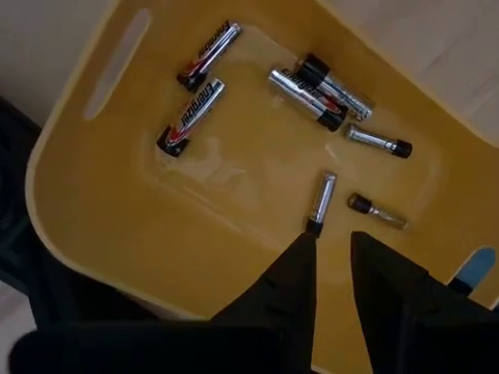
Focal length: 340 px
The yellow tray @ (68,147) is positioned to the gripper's left.
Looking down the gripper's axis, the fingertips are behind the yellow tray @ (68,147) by 2.4cm.
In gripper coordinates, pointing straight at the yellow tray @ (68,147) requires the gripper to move up.
